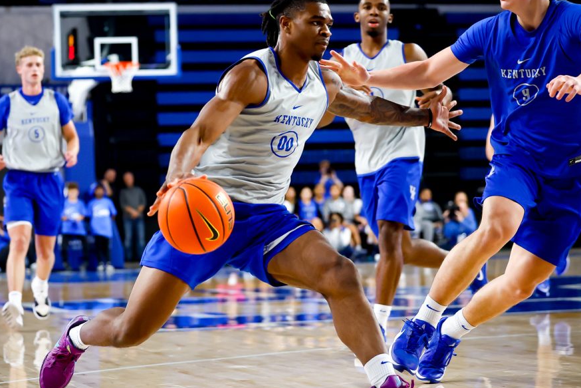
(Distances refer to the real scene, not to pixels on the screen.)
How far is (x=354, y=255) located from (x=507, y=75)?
37.3ft

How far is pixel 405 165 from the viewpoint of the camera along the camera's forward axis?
643 centimetres

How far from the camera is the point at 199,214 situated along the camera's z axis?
380 centimetres

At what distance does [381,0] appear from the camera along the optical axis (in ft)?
21.3

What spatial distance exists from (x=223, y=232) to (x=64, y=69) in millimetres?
11929

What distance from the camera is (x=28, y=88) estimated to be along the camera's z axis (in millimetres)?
8158

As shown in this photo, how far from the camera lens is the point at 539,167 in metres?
4.62

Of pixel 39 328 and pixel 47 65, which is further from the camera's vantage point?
pixel 47 65

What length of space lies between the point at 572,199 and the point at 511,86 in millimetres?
590

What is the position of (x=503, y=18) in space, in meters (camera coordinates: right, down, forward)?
(1.01, -0.83, 4.77)

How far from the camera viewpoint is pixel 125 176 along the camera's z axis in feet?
53.0

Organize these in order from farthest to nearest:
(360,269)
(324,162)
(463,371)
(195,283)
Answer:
(324,162)
(360,269)
(463,371)
(195,283)

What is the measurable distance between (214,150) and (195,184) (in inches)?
21.3

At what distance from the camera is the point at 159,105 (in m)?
19.3

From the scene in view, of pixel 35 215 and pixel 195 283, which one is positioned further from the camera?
pixel 35 215

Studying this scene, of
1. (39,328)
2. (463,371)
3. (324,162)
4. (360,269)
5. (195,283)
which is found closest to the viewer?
(195,283)

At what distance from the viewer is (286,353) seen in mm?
5995

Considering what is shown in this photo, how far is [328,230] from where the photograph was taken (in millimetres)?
15856

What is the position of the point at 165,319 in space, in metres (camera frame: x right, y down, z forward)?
(-0.52, 0.52, 4.21)

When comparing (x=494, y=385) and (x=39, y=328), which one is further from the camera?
(x=39, y=328)

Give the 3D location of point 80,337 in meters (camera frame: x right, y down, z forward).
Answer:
(-0.92, 0.63, 4.44)

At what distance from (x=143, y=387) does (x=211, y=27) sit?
612 inches

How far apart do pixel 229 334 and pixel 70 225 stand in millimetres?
8727
